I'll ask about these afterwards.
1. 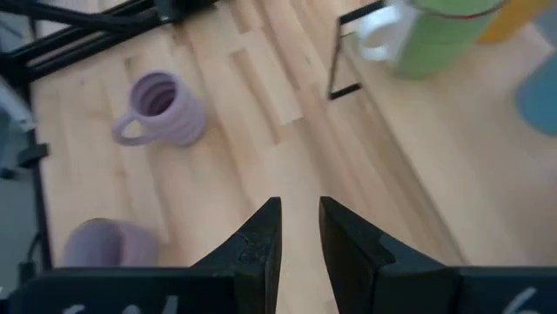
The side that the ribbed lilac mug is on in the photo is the left.
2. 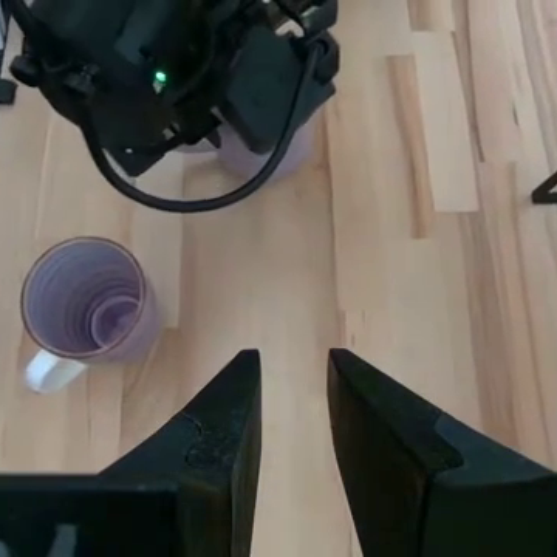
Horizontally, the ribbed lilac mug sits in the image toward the left.
